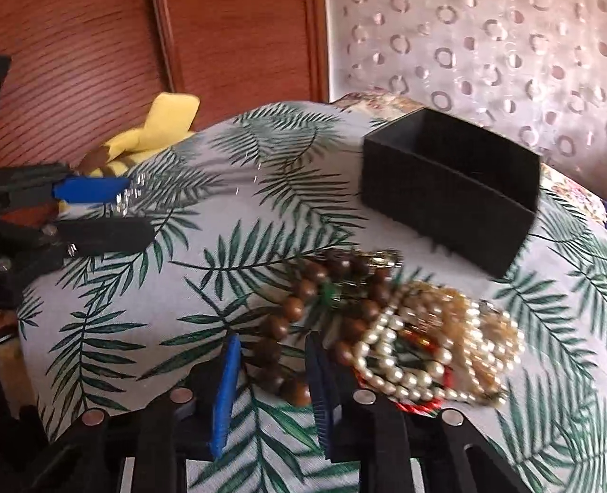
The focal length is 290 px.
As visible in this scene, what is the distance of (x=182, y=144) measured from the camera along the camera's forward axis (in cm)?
34.7

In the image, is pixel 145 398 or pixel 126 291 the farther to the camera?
pixel 126 291

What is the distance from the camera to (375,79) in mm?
1942

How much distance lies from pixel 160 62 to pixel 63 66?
31.2 centimetres

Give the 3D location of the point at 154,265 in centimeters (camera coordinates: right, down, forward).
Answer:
(-10.7, 1.2, 19.3)

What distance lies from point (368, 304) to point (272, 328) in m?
0.050

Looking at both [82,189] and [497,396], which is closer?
[497,396]

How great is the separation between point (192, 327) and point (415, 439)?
0.133 meters

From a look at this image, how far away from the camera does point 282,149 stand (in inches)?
12.37

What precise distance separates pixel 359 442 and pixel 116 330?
0.160m

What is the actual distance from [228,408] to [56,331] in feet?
0.549

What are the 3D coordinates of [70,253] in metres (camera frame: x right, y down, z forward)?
(-0.099, 0.001, 0.097)

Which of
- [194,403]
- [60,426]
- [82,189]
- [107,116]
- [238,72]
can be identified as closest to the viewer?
[194,403]

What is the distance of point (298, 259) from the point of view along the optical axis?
19.2 centimetres

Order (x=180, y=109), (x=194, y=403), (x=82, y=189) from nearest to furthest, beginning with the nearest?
(x=194, y=403) < (x=82, y=189) < (x=180, y=109)

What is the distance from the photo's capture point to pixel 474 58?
138.0cm

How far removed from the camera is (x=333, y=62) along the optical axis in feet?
6.703

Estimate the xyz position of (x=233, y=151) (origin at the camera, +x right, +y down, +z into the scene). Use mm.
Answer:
(-78, -110, 319)

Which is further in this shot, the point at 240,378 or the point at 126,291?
the point at 126,291

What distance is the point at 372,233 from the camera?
0.685ft

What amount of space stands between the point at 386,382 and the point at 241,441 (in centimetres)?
7.3

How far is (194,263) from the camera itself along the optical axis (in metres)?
0.192

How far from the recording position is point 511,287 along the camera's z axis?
6.56 inches
